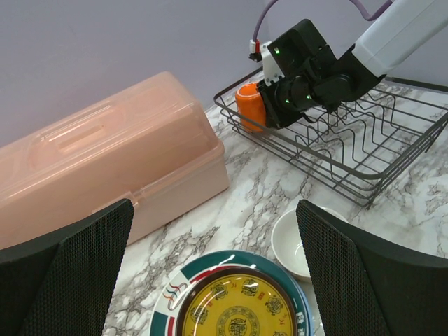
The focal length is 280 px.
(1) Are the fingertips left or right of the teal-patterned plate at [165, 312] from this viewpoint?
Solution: right
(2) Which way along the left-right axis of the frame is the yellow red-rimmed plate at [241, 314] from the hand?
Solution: right
